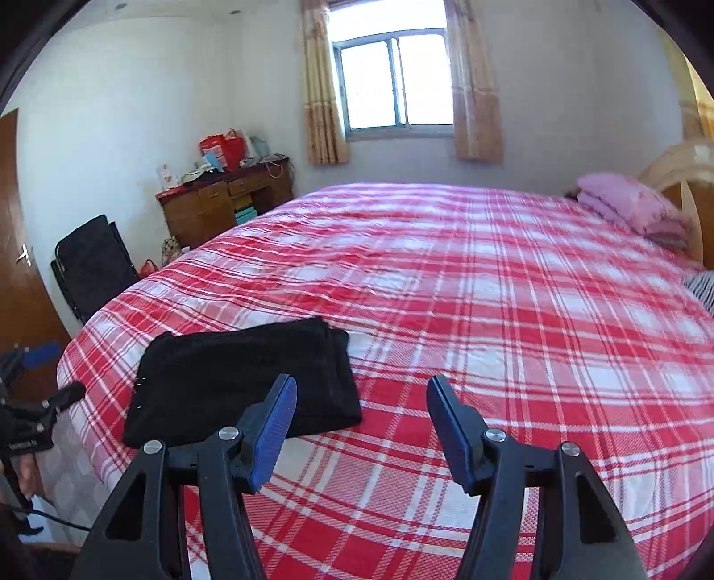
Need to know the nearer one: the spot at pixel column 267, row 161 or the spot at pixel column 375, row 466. The spot at pixel column 375, row 466.
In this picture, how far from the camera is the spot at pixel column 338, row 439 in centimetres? Approximately 23.2 cm.
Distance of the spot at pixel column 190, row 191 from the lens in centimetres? Approximately 155.4 cm.
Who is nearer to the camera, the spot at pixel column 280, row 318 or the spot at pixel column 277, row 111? The spot at pixel column 280, row 318.
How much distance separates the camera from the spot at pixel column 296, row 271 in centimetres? Approximately 53.6 cm.
